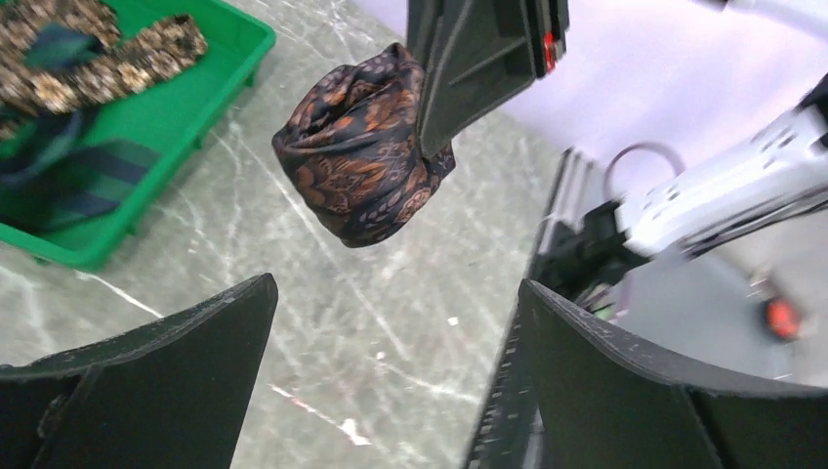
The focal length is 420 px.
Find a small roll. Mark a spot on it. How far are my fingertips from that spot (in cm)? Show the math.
Where the fingertips would meet: pixel (395, 286), depth ~ 14.9 cm
Small roll: pixel (360, 173), depth ~ 16.6 cm
Ahead = object depth - fingertip depth = 16.6 - 14.9 = 1.7 cm
Right of the fingertips ~ -1.4 cm
Down from the fingertips ~ -4.2 cm
Total distance = sqrt(ahead**2 + right**2 + down**2) = sqrt(1.7**2 + (-1.4)**2 + (-4.2)**2) = 4.7 cm
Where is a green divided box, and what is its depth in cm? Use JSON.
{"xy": [165, 117], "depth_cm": 48.3}
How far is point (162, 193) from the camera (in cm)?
45.0
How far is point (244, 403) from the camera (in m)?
0.12
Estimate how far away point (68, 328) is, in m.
0.36
